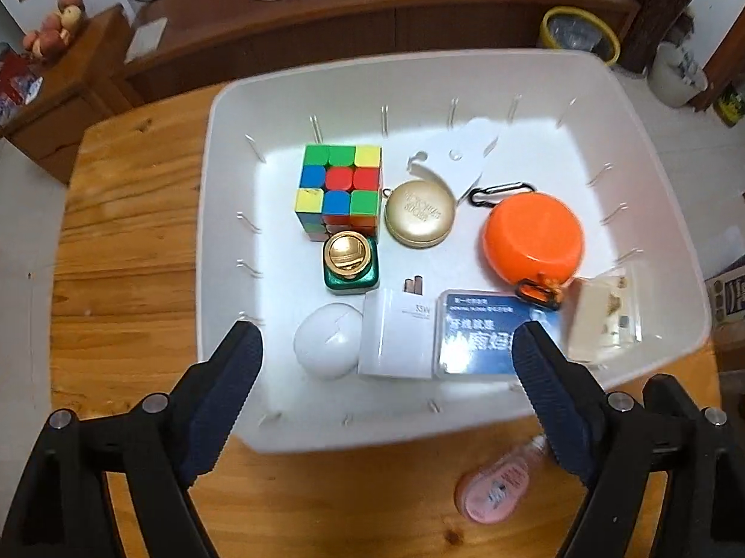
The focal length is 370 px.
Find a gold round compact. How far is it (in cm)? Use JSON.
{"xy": [417, 214], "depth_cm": 27.2}
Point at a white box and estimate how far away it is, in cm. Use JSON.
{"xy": [398, 337], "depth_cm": 22.5}
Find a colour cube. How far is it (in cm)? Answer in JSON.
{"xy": [341, 187], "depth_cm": 23.9}
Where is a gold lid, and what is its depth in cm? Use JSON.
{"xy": [350, 262], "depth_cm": 23.4}
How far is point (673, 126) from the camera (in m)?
1.104
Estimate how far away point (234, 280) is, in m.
0.229
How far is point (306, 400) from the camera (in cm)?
23.6
